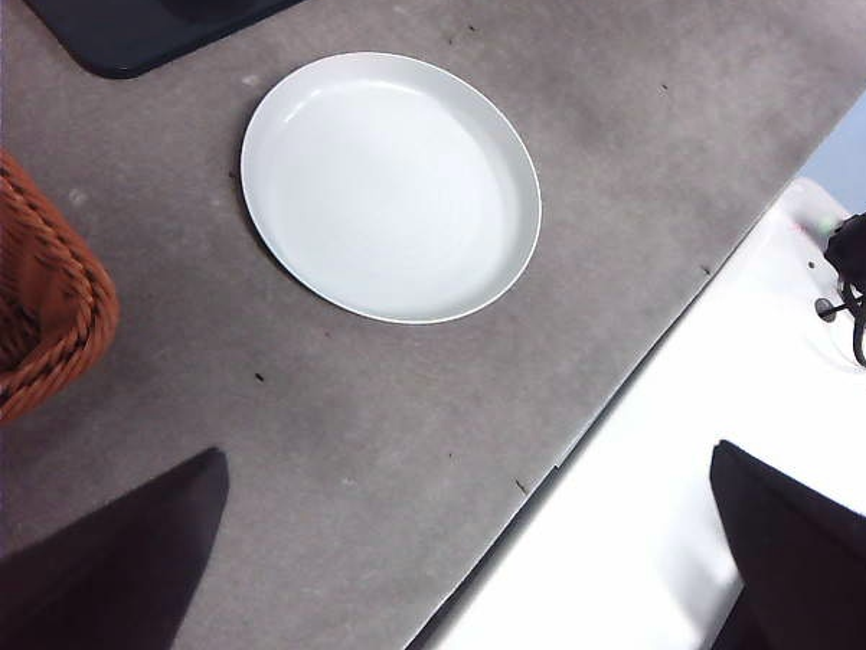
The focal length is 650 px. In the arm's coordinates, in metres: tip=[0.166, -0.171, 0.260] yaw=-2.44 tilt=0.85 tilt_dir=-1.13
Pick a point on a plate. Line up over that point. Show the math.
Plate: at (392, 192)
Going straight down, the gripper lands at: (342, 565)
Offset right in the image: about 0.012 m
Offset up in the image: about 0.219 m
Image right, in the arm's axes = (cos(yaw), sin(yaw)) = (cos(-2.44), sin(-2.44)) = (-0.764, -0.645)
Image up, in the arm's axes = (-sin(yaw), cos(yaw)) = (0.645, -0.764)
Move = offset right * image right + offset up * image up = 0.012 * (-0.764, -0.645) + 0.219 * (0.645, -0.764) = (0.132, -0.175) m
Goal = tip + move = (0.166, -0.171) + (0.132, -0.175) = (0.298, -0.346) m
Distance to move = sqrt(0.132^2 + (-0.175)^2) = 0.219 m
Lined up before the move (within 0.02 m)? 0.219 >= 0.02, so no
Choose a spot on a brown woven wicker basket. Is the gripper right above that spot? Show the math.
Brown woven wicker basket: at (59, 304)
Going straight down, the gripper lands at: (342, 565)
Offset right in the image: about -0.137 m
Offset up in the image: about 0.101 m
Image right, in the arm's axes = (cos(yaw), sin(yaw)) = (cos(-2.44), sin(-2.44)) = (-0.764, -0.645)
Image up, in the arm's axes = (-sin(yaw), cos(yaw)) = (0.645, -0.764)
Move = offset right * image right + offset up * image up = -0.137 * (-0.764, -0.645) + 0.101 * (0.645, -0.764) = (0.170, 0.011) m
Goal = tip + move = (0.166, -0.171) + (0.170, 0.011) = (0.336, -0.160) m
Distance to move = sqrt(0.170^2 + 0.011^2) = 0.170 m
Lined up (within 0.02 m)? 0.170 >= 0.02, so no
